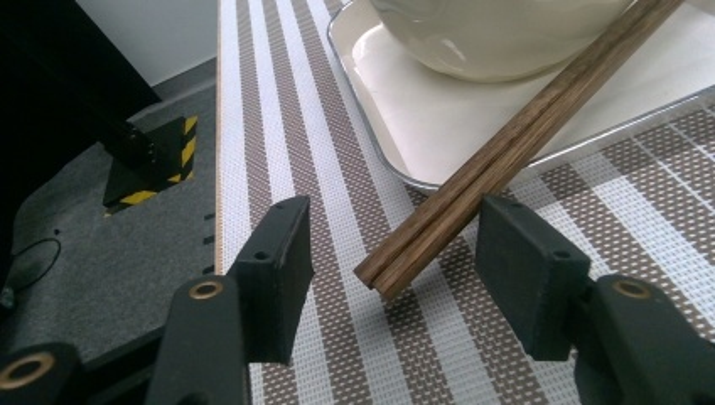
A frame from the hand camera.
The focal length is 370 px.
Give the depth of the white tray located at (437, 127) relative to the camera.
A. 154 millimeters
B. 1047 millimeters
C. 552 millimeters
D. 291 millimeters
A
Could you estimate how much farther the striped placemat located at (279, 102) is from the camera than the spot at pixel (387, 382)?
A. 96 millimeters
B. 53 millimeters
A
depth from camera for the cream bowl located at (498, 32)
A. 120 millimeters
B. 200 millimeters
A
